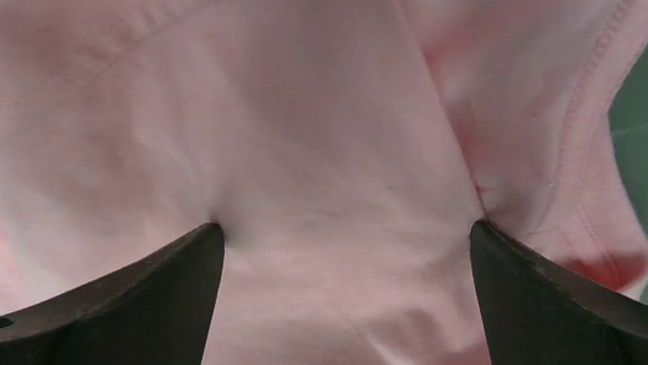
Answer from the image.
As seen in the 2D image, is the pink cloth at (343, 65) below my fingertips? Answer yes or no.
No.
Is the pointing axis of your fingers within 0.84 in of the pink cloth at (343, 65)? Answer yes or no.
no
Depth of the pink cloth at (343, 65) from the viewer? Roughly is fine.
That's 5 in.
